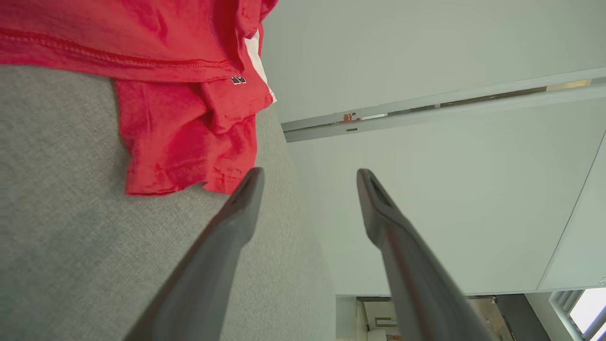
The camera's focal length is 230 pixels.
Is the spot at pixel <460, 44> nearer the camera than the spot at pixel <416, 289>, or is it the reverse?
spot at pixel <416, 289>
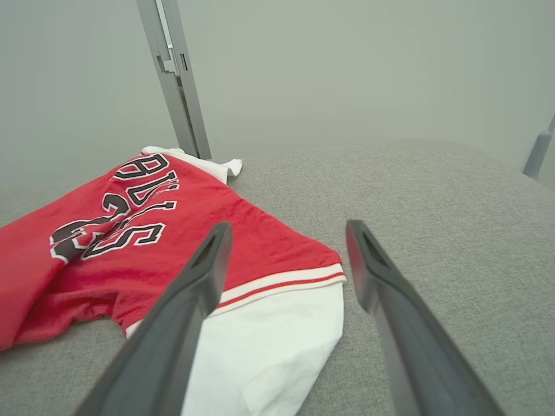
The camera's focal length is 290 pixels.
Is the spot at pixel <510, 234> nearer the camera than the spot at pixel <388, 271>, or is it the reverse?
spot at pixel <388, 271>
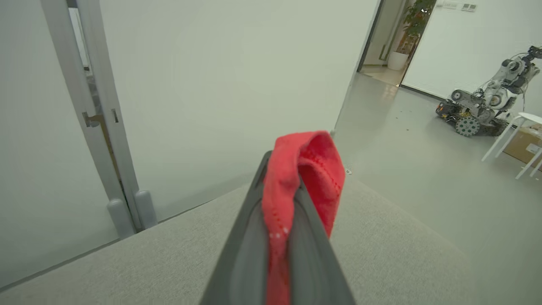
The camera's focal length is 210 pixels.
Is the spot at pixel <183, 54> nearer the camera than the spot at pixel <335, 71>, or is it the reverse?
spot at pixel <183, 54>
